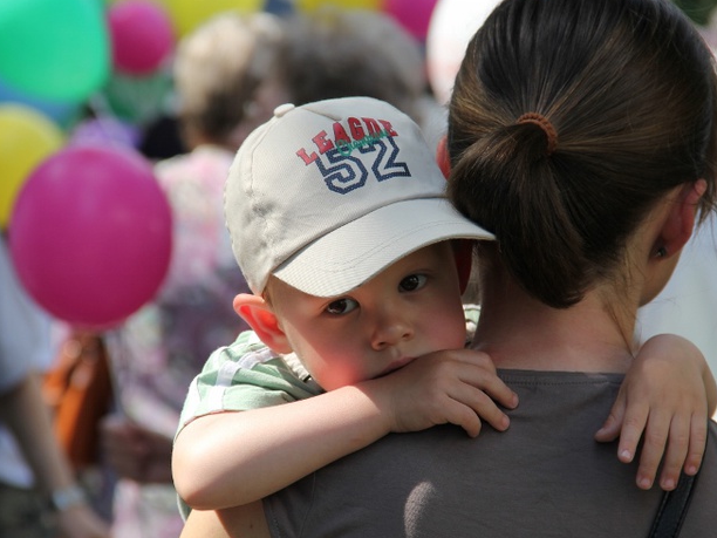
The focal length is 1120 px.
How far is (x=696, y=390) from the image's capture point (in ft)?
4.18

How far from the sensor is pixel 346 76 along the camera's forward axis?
2991 mm

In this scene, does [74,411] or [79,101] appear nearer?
[74,411]

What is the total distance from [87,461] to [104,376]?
287 mm

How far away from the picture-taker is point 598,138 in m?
1.23

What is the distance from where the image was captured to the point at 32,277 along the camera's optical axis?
2.99m

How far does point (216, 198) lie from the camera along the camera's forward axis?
3143mm

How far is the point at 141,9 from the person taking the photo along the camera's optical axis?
5228 mm

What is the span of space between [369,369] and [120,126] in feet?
15.9

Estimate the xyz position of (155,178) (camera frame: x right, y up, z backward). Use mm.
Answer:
(-564, 250, -3106)

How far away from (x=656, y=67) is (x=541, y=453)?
17.9 inches

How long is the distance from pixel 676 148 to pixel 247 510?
0.64m

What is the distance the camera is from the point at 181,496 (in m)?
1.32

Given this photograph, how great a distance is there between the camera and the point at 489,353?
130 cm

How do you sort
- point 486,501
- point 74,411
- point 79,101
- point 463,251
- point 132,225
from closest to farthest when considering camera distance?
point 486,501
point 463,251
point 132,225
point 74,411
point 79,101

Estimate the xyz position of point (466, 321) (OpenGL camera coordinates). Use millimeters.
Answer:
(152, -74, -1567)

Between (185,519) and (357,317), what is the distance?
0.35m

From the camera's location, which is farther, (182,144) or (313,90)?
(182,144)

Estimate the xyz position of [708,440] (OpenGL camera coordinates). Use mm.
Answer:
(395, -193, -1254)

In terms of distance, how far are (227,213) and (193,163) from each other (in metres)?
1.85

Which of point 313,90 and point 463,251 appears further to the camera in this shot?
point 313,90

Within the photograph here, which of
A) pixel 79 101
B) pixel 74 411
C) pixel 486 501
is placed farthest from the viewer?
pixel 79 101

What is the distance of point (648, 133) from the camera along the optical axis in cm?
125
